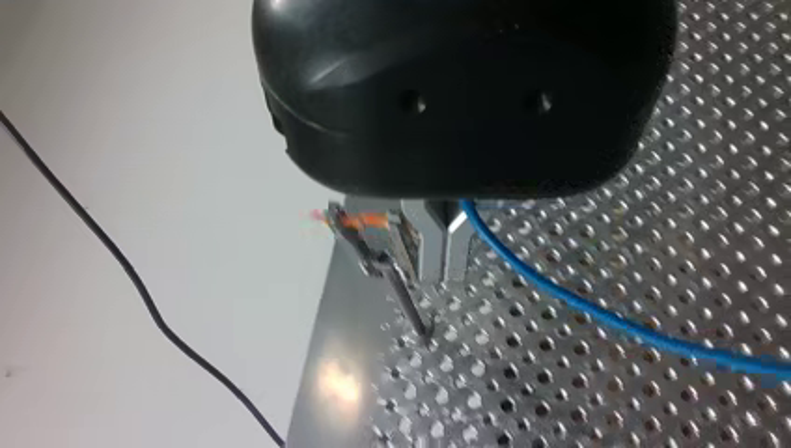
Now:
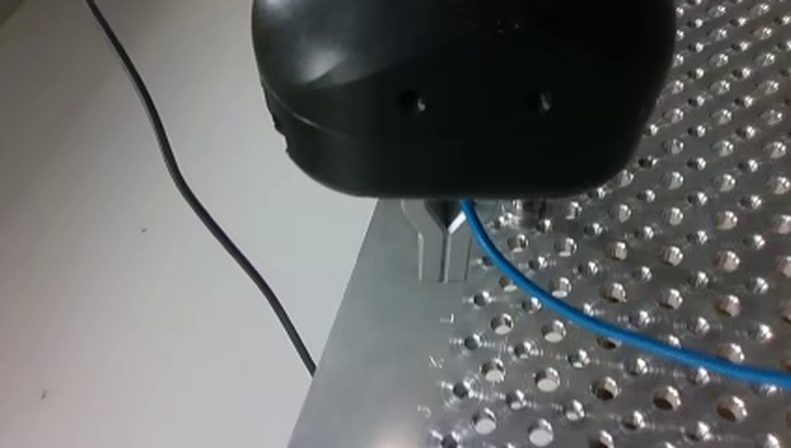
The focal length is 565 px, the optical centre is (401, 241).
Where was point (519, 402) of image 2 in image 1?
out of view
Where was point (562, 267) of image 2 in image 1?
[444, 382]
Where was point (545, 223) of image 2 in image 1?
[434, 344]
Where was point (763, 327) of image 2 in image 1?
[563, 427]
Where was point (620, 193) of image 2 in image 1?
[484, 321]
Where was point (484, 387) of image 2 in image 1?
out of view
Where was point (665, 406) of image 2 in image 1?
out of view
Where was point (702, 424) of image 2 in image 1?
out of view
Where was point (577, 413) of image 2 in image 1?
out of view
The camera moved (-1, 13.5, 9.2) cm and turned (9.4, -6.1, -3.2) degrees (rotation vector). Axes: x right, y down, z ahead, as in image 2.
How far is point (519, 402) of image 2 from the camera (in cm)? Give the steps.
Same point in image 1: out of view, so can't triangulate
Depth ~ 21.0 cm
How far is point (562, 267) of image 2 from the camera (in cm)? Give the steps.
Same point in image 1: (444, 382)
Lens distortion: small
Without the rotation = (444, 382) rotated by (-9.4, 6.1, 3.2) degrees = (498, 493)
Parallax in y = 493 - 267 = 226 px
Pixels from centre = 493 - 241 = 252 px
Depth = (focal length * move down - pixels from centre * move ahead) / parallax = (565 * 13.5 - 252 * 9.2) / 226 = (7627.5 - 2318.4) / 226 = 5309.1 / 226 = 23.5 cm
